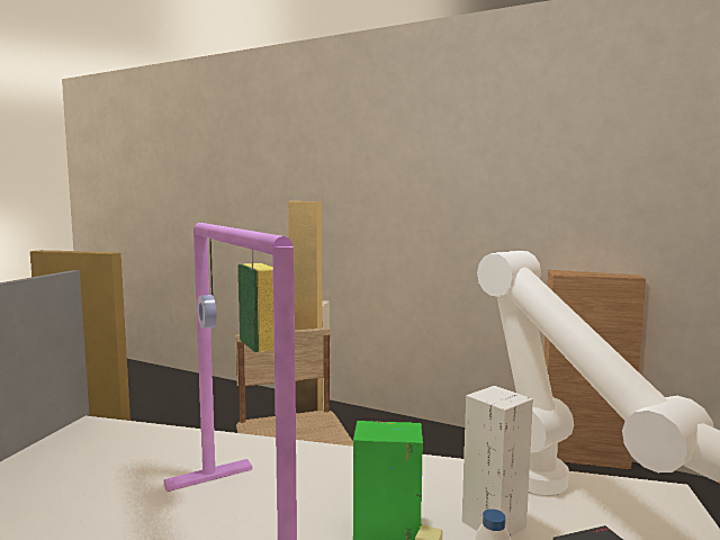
1. Please report the distance between the lens and the spot at pixel 451,502.
It's 91.0 cm away.
2. Out of the box located at 387,480 and the sponge located at 255,306, which one is the farther away?
The box is more distant.
3. Tell me the distance from the viewpoint to the spot at pixel 297,242.
Looks like 261.6 cm.
